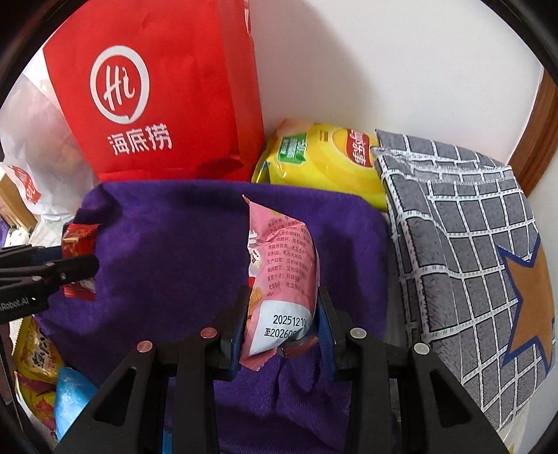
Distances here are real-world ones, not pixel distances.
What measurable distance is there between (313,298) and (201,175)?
163mm

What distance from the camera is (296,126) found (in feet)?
0.75

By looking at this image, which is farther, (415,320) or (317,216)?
(317,216)

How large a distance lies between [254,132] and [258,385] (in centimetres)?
22.8

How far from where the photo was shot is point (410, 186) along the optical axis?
0.504ft

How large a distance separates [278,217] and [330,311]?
5.6cm

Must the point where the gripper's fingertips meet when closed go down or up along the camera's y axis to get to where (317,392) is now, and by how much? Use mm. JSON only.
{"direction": "down", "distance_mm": 62}

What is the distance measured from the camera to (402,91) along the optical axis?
0.19m

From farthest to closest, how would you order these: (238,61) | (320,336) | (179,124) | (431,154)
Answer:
(431,154) → (179,124) → (238,61) → (320,336)

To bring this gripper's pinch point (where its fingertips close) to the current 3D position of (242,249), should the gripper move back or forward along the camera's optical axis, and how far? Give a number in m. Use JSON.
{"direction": "forward", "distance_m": 0.055}

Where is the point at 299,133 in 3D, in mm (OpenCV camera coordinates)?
(18, -115, 217)

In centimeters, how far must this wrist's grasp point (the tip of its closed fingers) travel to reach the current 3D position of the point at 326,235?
7.1

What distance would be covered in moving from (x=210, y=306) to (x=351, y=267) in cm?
11.2

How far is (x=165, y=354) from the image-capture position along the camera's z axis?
0.207 ft

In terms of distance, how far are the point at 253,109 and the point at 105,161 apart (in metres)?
0.20

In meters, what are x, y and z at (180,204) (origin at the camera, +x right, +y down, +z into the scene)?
(-0.110, -0.036, 0.209)

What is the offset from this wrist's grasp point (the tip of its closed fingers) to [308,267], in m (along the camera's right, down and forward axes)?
(0.011, -0.022, -0.026)

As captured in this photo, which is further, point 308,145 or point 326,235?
point 308,145

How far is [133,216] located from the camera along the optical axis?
214mm

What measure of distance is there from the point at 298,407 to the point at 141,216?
245mm

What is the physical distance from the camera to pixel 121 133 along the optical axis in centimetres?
15.4

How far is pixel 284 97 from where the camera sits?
0.745 ft

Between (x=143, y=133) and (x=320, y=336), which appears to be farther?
(x=143, y=133)

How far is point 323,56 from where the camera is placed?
0.578 feet

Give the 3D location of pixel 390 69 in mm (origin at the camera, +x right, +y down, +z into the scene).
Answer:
(128, -201, 173)

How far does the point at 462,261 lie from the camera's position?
5.81 inches

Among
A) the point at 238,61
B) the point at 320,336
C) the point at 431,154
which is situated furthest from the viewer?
the point at 431,154
